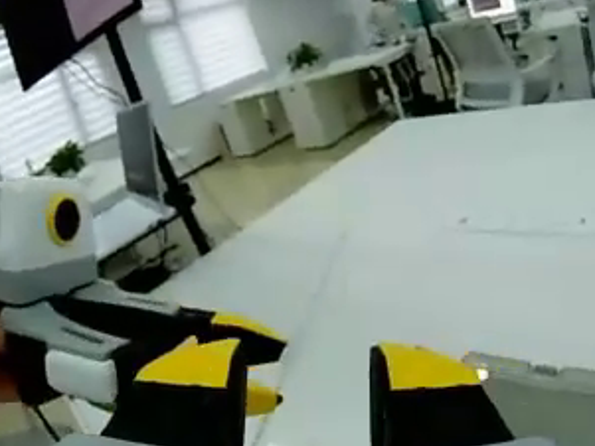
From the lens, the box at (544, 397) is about 28 cm away.
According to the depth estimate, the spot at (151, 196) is 92 cm from the camera.
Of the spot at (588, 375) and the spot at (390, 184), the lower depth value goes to the spot at (588, 375).
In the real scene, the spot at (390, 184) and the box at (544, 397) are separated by 62 cm, point to point.
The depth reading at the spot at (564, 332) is 35 cm.
